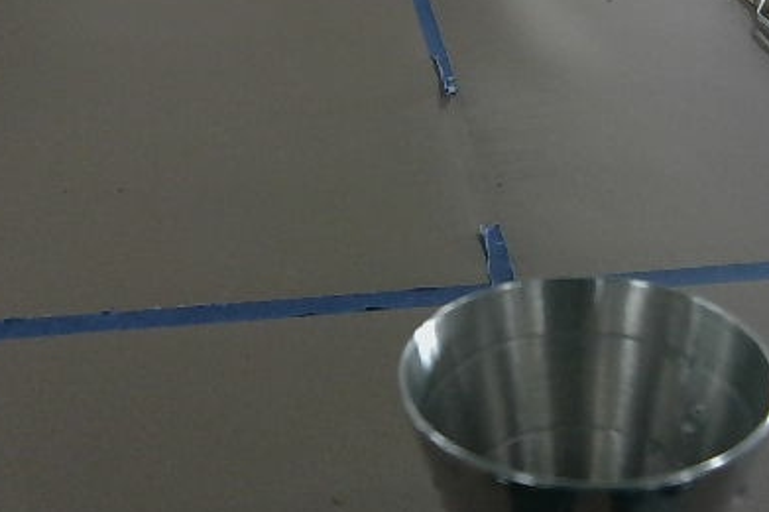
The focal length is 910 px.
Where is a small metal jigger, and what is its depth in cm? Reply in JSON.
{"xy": [592, 414], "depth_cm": 17.5}
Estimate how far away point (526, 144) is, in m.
0.422
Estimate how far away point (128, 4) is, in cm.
53.9
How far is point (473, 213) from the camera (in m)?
0.372
